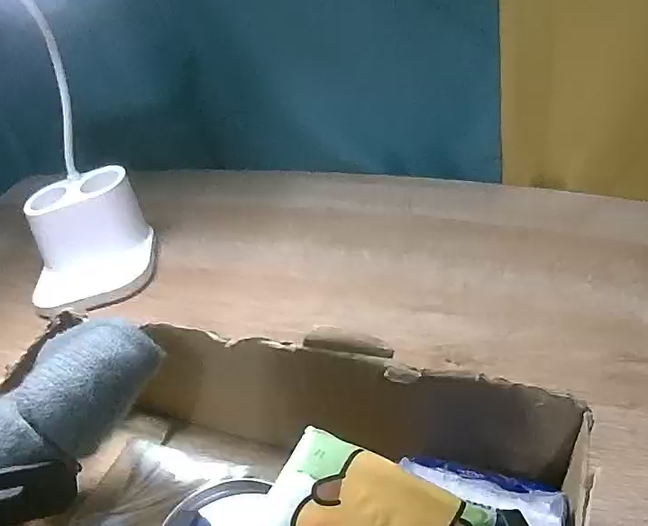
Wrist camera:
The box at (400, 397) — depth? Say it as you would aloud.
two hundred five millimetres
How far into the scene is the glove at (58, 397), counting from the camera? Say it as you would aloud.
one hundred seventy-nine millimetres
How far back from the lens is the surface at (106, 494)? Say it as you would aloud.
two hundred sixteen millimetres
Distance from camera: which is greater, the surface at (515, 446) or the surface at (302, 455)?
the surface at (515, 446)
